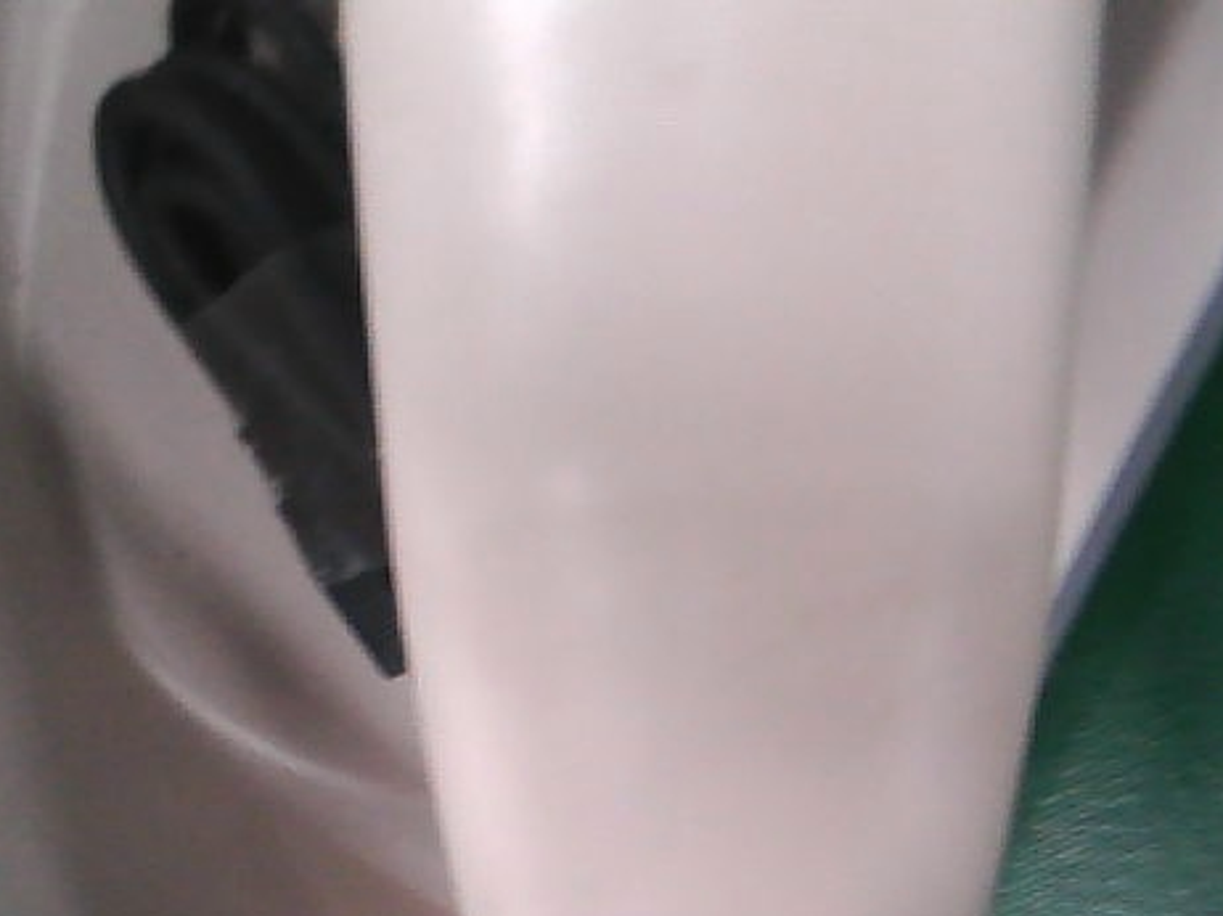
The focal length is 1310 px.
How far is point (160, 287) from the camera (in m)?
0.150
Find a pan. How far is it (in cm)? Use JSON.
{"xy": [11, 530], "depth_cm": 17.4}
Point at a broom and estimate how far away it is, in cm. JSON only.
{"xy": [726, 610], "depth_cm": 7.5}
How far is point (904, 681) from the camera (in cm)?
7.8
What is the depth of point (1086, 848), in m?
0.190
